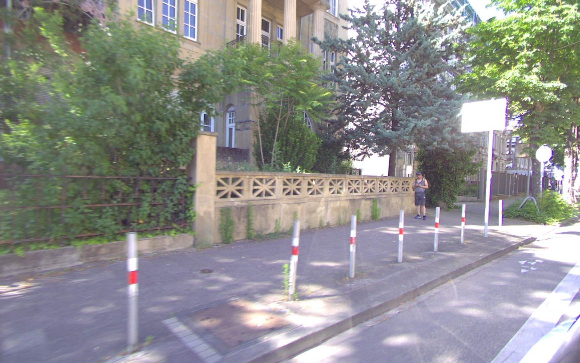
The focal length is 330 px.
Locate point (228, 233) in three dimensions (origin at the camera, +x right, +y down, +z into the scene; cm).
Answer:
(-122, 98, 647)

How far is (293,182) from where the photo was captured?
313 inches

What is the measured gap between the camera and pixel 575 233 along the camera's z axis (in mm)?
10528

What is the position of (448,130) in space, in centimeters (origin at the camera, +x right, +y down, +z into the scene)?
(539, -168, 1144)

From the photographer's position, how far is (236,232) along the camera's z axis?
666 cm

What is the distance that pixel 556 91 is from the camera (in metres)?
15.5

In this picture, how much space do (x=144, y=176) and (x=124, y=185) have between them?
1.28 feet

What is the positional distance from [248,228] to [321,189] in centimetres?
280

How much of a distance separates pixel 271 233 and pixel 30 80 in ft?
17.6

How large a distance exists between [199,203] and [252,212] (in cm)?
132

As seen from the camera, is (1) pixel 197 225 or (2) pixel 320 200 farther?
(2) pixel 320 200

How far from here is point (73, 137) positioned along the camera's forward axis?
4.80 metres

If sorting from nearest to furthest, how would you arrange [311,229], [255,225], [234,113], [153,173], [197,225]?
[153,173] → [197,225] → [255,225] → [311,229] → [234,113]

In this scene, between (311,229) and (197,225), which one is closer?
(197,225)

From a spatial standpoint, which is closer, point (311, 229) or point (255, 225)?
point (255, 225)

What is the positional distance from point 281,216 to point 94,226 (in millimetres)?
3892

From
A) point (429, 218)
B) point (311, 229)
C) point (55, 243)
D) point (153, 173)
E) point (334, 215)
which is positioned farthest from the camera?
point (429, 218)

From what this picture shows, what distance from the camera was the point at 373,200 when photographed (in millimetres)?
10785

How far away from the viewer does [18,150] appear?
18.8ft

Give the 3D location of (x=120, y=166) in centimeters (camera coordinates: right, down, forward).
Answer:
(-279, -23, 534)

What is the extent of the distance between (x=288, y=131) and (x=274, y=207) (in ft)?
10.0

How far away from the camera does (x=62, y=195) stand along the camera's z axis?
14.8ft

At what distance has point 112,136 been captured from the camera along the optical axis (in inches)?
204
